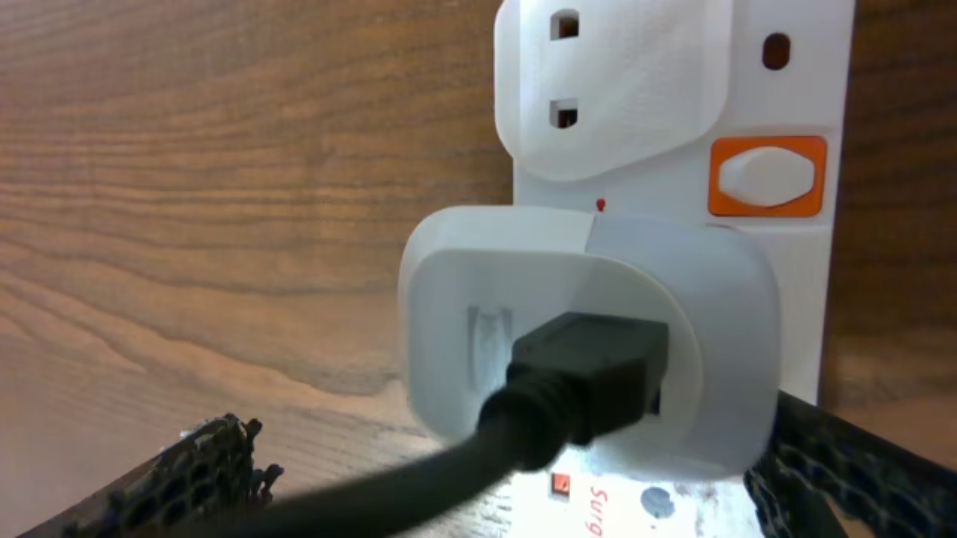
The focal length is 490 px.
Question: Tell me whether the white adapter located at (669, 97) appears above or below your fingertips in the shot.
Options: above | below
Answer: above

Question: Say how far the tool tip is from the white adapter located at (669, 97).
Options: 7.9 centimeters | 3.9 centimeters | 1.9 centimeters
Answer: 7.9 centimeters

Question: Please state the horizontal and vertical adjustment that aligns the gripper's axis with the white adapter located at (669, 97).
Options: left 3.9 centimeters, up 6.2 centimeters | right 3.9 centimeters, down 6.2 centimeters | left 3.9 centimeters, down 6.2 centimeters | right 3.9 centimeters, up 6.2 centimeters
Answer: right 3.9 centimeters, up 6.2 centimeters

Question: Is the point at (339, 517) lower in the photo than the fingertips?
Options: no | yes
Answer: yes

